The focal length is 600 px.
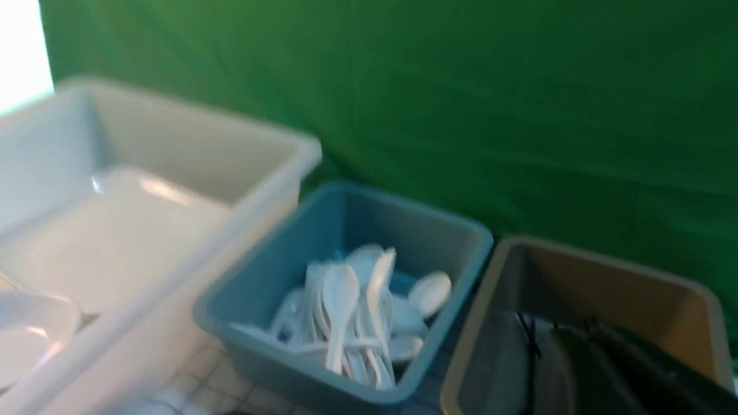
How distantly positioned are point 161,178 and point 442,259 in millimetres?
419

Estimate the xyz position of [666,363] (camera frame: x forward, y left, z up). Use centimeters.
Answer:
(9.5, -4.7, -2.5)

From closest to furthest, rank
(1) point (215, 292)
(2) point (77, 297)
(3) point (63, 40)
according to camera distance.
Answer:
(1) point (215, 292) < (2) point (77, 297) < (3) point (63, 40)

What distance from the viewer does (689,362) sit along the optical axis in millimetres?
606

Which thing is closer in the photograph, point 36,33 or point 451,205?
point 451,205

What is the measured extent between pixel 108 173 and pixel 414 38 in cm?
47.0

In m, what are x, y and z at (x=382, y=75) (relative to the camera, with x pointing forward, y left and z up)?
(0.680, -0.015, 0.149)

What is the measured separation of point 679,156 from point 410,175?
28.9 centimetres

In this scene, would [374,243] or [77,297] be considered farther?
[374,243]

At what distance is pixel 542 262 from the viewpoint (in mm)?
693

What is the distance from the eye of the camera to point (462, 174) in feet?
2.30

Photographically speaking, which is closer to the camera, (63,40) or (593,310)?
(593,310)

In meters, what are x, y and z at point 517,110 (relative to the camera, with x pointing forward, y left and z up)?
(0.638, -0.157, 0.102)

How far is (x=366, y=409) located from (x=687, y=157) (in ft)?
1.29

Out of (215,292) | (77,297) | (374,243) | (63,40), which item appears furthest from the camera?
(63,40)

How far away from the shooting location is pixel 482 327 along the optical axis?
58.3 cm

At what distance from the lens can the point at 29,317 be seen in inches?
22.15

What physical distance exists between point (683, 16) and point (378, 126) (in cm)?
32.8

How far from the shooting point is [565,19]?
0.57m

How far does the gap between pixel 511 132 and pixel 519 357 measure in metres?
0.25

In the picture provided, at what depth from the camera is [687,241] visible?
633 mm

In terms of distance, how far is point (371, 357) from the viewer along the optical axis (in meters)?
0.57

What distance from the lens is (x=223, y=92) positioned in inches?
30.96
